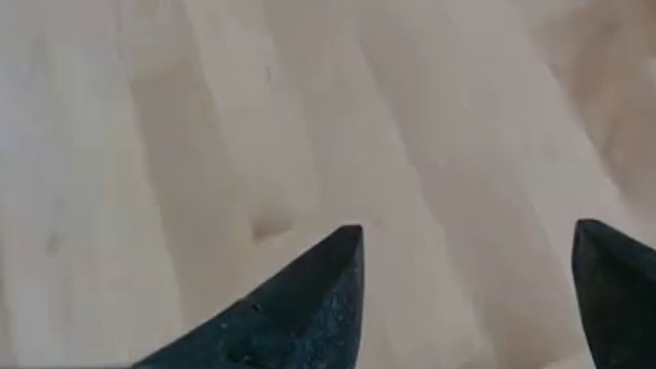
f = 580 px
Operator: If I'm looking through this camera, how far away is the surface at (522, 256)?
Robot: around 0.283 m
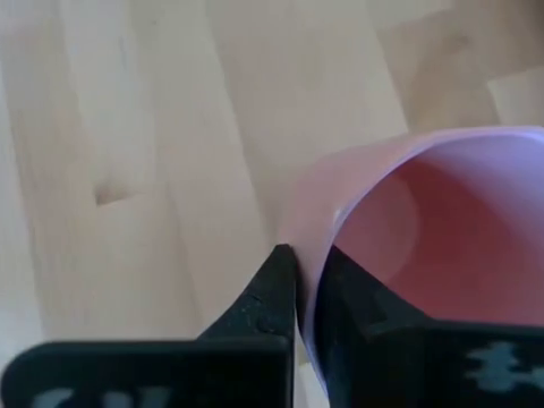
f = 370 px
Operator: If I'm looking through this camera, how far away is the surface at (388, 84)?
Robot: around 0.212 m
